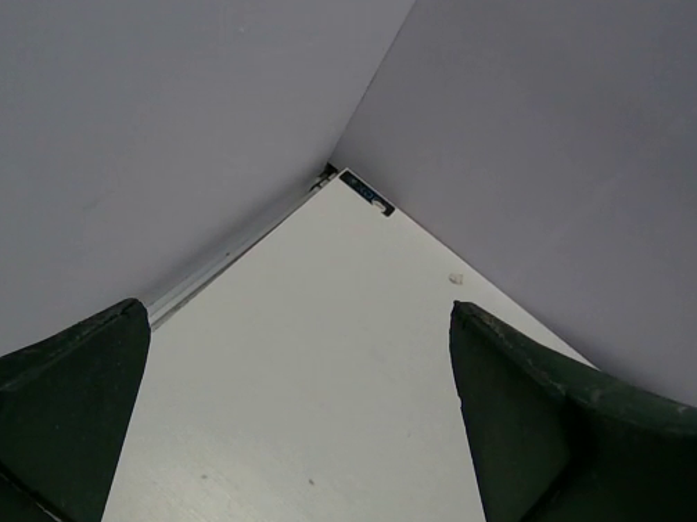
distance camera point (431, 392) 29.8 inches
Relative to point (290, 18), how far back does point (611, 294) sit? 15.0 inches
I want to know how far point (530, 211) is from the camera. 33.9 inches
Report the depth value at point (227, 287). 28.2 inches
Would you say point (326, 72) or point (675, 243) is farther from the camera? point (675, 243)
Can you estimate how far point (431, 392) is from point (326, 72)? 17.5 inches
